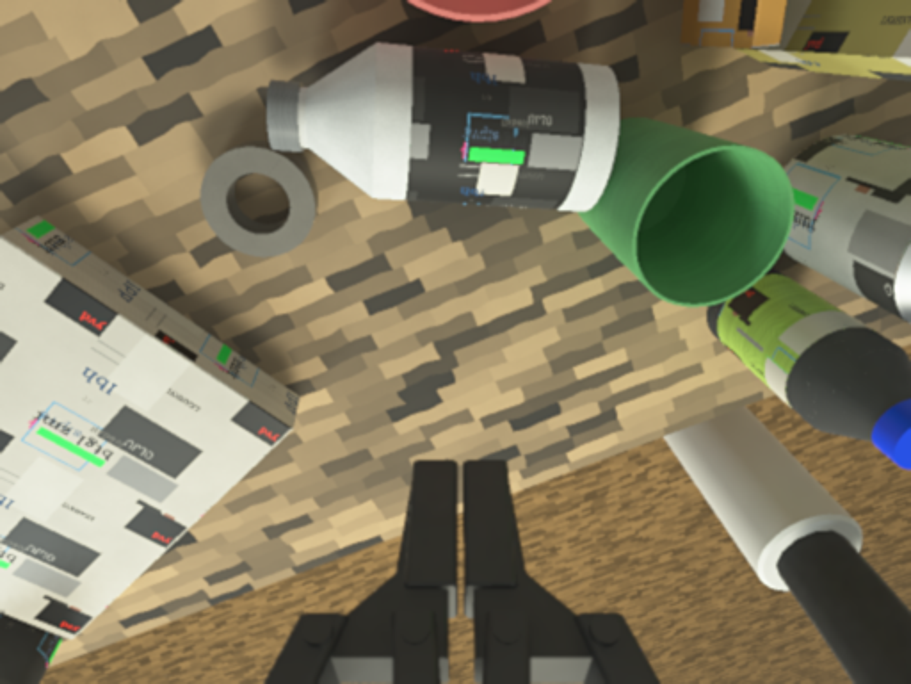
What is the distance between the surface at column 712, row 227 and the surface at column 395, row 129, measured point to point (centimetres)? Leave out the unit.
17.2

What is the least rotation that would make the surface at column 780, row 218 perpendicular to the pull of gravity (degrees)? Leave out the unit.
89

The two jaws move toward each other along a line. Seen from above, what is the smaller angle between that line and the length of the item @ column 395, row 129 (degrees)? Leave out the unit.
6

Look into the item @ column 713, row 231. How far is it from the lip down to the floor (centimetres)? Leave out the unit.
9.4

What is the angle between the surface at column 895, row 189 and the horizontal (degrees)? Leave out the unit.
90

